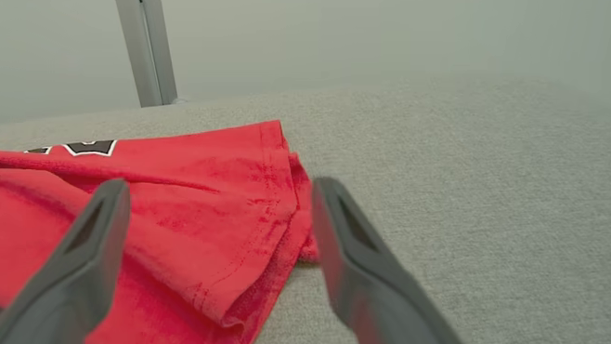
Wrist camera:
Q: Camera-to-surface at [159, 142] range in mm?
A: ~370 millimetres.
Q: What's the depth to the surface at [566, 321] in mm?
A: ~251 millimetres.
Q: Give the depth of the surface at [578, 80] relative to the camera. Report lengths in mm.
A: ~895 millimetres.
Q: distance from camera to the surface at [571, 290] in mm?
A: ~267 millimetres.
